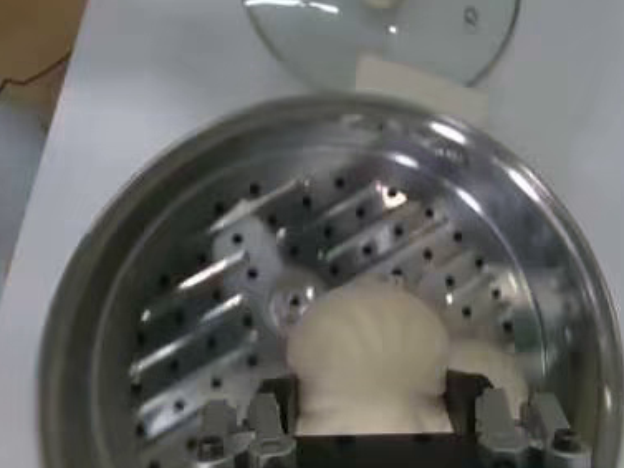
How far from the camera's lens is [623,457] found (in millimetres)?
502

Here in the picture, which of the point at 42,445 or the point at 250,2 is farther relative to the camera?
the point at 250,2

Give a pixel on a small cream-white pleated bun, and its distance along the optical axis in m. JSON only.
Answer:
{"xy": [364, 348], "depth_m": 0.224}

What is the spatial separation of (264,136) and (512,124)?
32.3 centimetres

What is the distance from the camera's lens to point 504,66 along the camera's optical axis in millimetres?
543

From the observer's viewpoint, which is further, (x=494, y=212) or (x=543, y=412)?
(x=494, y=212)

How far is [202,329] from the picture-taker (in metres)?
0.335

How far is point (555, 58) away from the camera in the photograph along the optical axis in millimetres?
548

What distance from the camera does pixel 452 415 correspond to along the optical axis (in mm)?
209

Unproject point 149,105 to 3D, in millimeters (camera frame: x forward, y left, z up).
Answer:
(506, 143, 114)

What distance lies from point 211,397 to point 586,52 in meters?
0.501

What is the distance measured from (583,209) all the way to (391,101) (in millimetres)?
335

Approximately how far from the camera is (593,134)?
544 millimetres

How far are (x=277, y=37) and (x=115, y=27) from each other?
14.4 cm

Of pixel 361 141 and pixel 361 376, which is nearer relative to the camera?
pixel 361 376

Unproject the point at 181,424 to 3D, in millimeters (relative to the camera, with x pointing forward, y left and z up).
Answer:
(325, 77, -113)

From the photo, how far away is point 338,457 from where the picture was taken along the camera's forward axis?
158 millimetres

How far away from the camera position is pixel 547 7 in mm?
550
